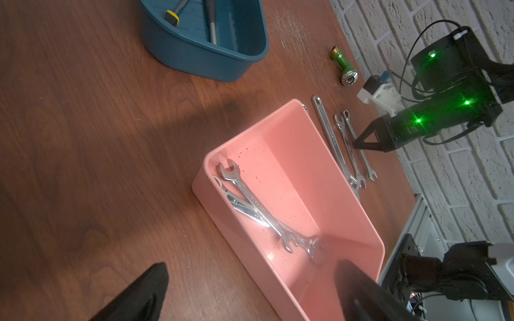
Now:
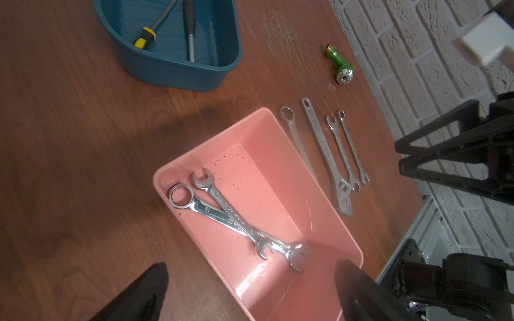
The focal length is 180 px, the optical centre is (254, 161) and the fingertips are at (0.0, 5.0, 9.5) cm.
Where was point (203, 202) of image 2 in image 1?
[231, 194]
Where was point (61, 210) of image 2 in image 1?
[87, 199]
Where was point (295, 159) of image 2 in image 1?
[324, 152]
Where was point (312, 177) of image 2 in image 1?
[339, 170]
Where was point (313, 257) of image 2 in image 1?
[330, 251]
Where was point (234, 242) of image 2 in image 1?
[260, 235]
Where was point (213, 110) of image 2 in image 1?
[234, 102]
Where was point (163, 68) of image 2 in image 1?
[193, 53]
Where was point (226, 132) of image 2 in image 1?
[263, 121]
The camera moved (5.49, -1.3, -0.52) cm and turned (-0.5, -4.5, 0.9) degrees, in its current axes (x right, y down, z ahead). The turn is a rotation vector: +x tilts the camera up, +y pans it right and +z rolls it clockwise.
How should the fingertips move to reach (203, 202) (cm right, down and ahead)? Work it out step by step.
In image 1: (231, 194)
Lens distortion: small
With the camera's turn undone = (231, 194) rotated by (0.5, 4.5, -0.9) degrees = (246, 192)
Shift in x = 246 − 203 = 43 px
Pixels from centre = 246 − 254 = -8 px
Depth = (focal length × move right − pixels from centre × move ahead) / shift = (180 × 5.49 − (-8) × (-0.52)) / 43 = (988.2 − 4.16) / 43 = 984.04 / 43 = 22.9 cm
Right of the camera ≈ -6.5 cm
Down from the camera ≈ 4.9 cm
Offset = (right, down, depth) − fingertips = (-6.5, 4.9, 22.9) − (0.0, 5.0, 9.5) = (-6.5, -0.1, 13.4) cm
If I closed now, would that point be between the fingertips? no
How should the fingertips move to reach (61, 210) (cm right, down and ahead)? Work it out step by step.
In image 1: (87, 199)
Lens distortion: small
With the camera's turn undone = (87, 199) rotated by (0.5, 4.5, -0.9) degrees = (112, 197)
Shift in x = 112 − 61 = 51 px
Pixels from centre = 112 − 254 = -142 px
Depth = (focal length × move right − pixels from centre × move ahead) / shift = (180 × 5.49 − (-142) × (-0.52)) / 51 = (988.2 − 73.84) / 51 = 914.36 / 51 = 17.9 cm
Right of the camera ≈ -19.2 cm
Down from the camera ≈ 4.6 cm
Offset = (right, down, depth) − fingertips = (-19.2, 4.6, 17.9) − (0.0, 5.0, 9.5) = (-19.2, -0.4, 8.4) cm
If I closed now, would that point be between the fingertips? no
